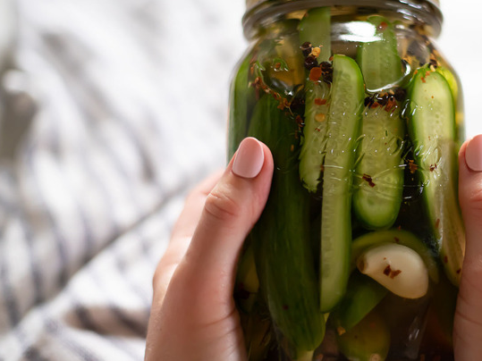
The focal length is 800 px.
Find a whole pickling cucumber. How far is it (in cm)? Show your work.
Location: (286, 236)
Edges: (268, 95), (299, 356)
Size in pixels = sqrt((299 - 268)**2 + (356 - 95)**2) = 263 px
Real size ~ 10.1 cm
Depth = focal length * real size / size in pixels = 800 * 10.1 / 263 = 30.7 cm
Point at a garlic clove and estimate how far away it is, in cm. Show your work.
Location: (395, 269)
Edges: (362, 253), (428, 285)
Size in pixels = sqrt((428 - 362)**2 + (285 - 253)**2) = 73 px
Real size ~ 2.8 cm
Depth = focal length * real size / size in pixels = 800 * 2.8 / 73 = 30.7 cm
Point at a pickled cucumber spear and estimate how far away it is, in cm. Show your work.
Location: (338, 179)
Edges: (329, 309), (347, 57)
Size in pixels = sqrt((347 - 329)**2 + (309 - 57)**2) = 253 px
Real size ~ 9.6 cm
Depth = focal length * real size / size in pixels = 800 * 9.6 / 253 = 30.4 cm
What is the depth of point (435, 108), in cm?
31.7
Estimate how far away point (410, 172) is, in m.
0.312
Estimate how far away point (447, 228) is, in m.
0.320
